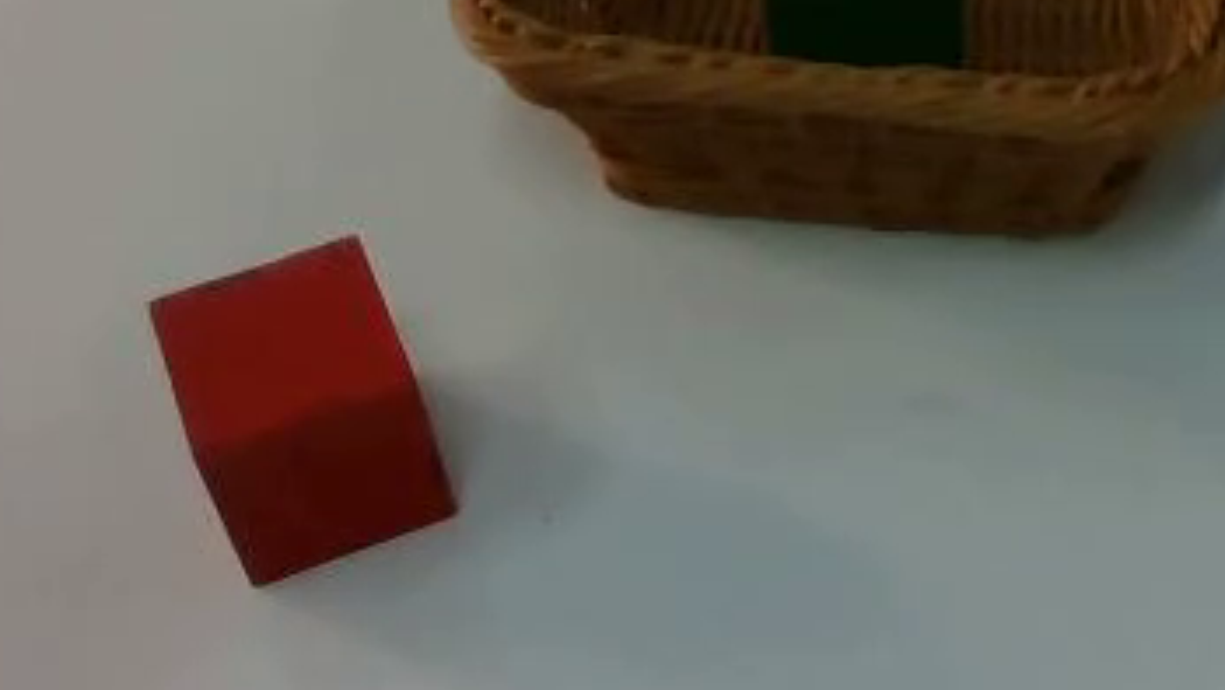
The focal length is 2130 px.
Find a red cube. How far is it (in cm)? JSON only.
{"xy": [288, 366], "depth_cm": 46.5}
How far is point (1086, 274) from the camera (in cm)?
53.6
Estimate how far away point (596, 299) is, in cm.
53.8
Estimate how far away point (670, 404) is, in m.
0.514
